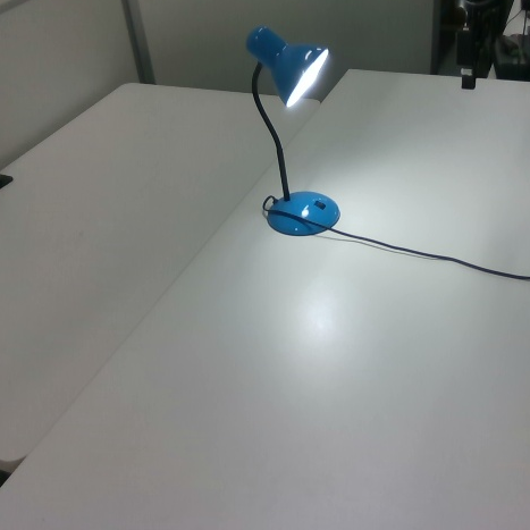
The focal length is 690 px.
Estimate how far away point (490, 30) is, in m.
1.10
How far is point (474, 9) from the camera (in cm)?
104.1
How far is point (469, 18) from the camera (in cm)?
105.2
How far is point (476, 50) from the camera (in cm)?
107.4
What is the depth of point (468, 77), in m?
1.09
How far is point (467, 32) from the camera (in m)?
1.03
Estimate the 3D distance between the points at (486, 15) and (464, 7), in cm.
4.9
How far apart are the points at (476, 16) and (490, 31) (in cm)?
6.4
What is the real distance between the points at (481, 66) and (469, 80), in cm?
7.8
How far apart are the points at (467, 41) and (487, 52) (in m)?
0.11
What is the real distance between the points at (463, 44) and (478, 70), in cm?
12.1
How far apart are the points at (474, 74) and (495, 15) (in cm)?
11.4
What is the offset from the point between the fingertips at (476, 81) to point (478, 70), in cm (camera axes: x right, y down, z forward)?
0.9, -2.3, 2.3
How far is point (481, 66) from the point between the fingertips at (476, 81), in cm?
3.5
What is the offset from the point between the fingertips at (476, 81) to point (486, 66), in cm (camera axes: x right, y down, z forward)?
2.0, -2.8, 1.2
